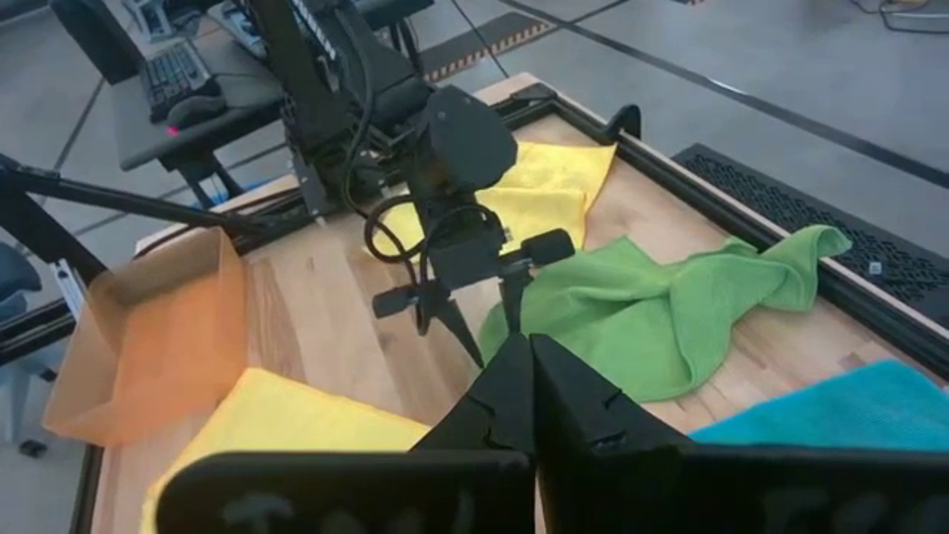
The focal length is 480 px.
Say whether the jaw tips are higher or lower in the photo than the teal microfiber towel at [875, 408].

In the photo, the jaw tips appear higher than the teal microfiber towel at [875, 408].

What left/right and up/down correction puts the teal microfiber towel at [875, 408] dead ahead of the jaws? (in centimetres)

The move is 30.2 cm right and 17.7 cm down.

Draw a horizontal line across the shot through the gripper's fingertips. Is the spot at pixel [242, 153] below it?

No.

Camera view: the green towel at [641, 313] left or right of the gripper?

Right!

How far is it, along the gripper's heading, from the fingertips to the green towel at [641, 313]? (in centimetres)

32.3 cm forward.

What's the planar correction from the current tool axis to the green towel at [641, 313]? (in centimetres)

The in-plane displacement from the gripper axis to the green towel at [641, 313] amounts to 14.7 cm right and 14.5 cm down.

